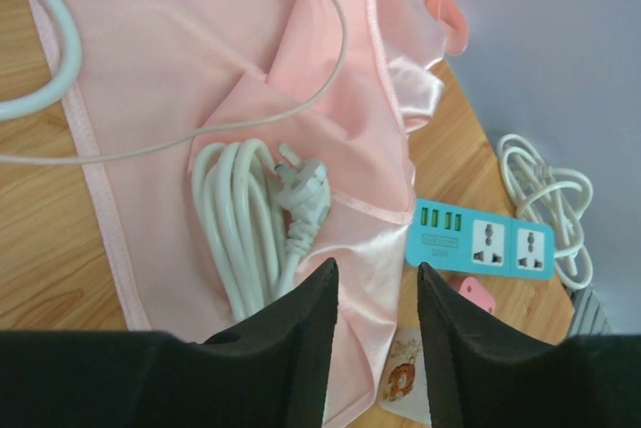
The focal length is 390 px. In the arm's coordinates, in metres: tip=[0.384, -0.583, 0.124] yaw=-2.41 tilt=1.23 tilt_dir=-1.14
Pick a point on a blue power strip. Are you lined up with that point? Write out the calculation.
Blue power strip: at (469, 241)
Going straight down, the gripper lands at: (280, 278)
Gap right in the image ≈ 0.143 m
Gap up in the image ≈ 0.038 m
Image right, in the arm's axes = (cos(yaw), sin(yaw)) = (cos(-2.41), sin(-2.41)) = (-0.744, -0.668)
Image up, in the arm's axes = (-sin(yaw), cos(yaw)) = (0.668, -0.744)
Move = gap right · image right + gap up · image up = 0.143 · (-0.744, -0.668) + 0.038 · (0.668, -0.744) = (-0.081, -0.124) m
Goal = tip + move = (0.384, -0.583) + (-0.081, -0.124) = (0.303, -0.707) m
Length of the move = √((-0.081)² + (-0.124)²) = 0.148 m
Lined up (within 0.02 m)? 0.148 ≥ 0.02, so no
